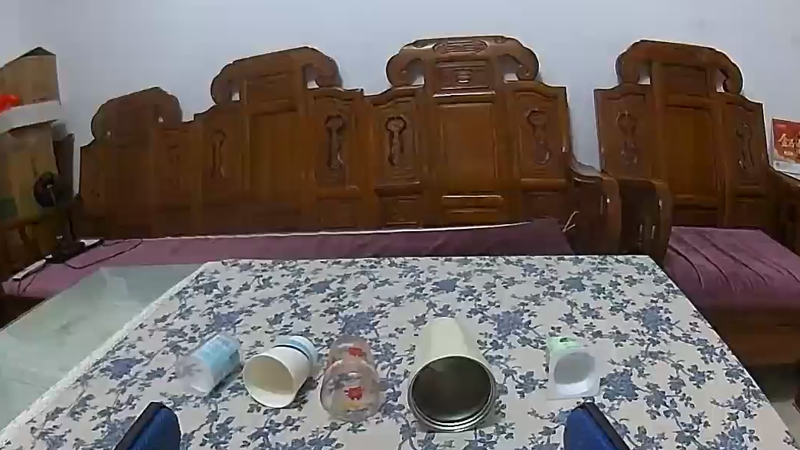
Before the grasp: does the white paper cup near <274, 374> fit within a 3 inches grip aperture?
yes

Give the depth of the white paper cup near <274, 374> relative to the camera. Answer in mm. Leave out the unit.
532

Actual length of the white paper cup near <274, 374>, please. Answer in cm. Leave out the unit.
9.5

